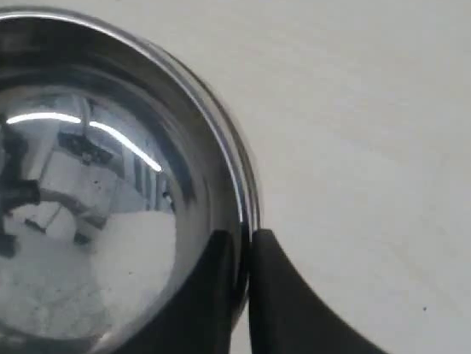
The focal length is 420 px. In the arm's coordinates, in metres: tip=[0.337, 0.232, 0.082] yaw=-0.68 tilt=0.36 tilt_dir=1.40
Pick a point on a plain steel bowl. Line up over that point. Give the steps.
Plain steel bowl: pixel (86, 113)
Going straight down, the gripper lands at: (270, 209)
Error right in the image ≈ -0.066 m
Error up in the image ≈ 0.043 m
Image right, in the arm's axes = (cos(yaw), sin(yaw)) = (cos(-0.68), sin(-0.68)) = (0.778, -0.629)
Image up, in the arm's axes = (-sin(yaw), cos(yaw)) = (0.629, 0.778)
Move = error right × image right + error up × image up = -0.066 × (0.778, -0.629) + 0.043 × (0.629, 0.778) = (-0.024, 0.075) m
Goal = tip + move = (0.337, 0.232) + (-0.024, 0.075) = (0.313, 0.307) m
Length of the move = √((-0.024)² + 0.075²) = 0.079 m
Already lined up (within 0.02 m)? 0.079 ≥ 0.02, so no
